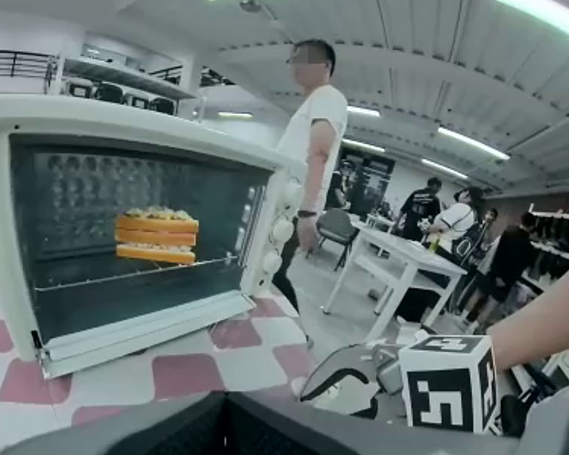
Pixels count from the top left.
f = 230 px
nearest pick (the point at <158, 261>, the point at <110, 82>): point at <158, 261>
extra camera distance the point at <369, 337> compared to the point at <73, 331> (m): 1.36
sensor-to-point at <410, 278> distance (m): 1.38
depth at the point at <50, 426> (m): 0.08
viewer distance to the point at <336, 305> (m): 2.14
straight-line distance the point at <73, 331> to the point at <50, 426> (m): 0.11
